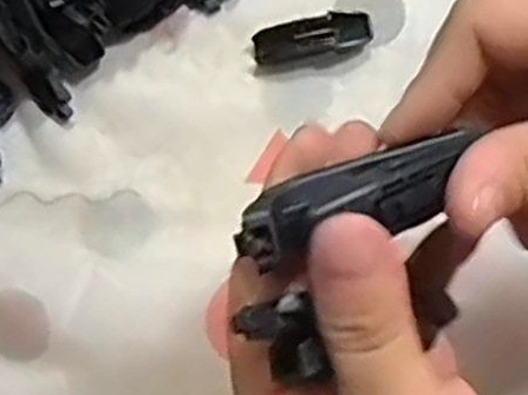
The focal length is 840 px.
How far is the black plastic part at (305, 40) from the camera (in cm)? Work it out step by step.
Endpoints: (253, 49), (371, 26)
Actual span: about 5.4 cm
Span in pixels = sqrt((371 - 253)^2 + (49 - 26)^2) = 120 px
Depth = focal length * actual span / span in pixels = 840 * 5.4 / 120 = 37.8 cm
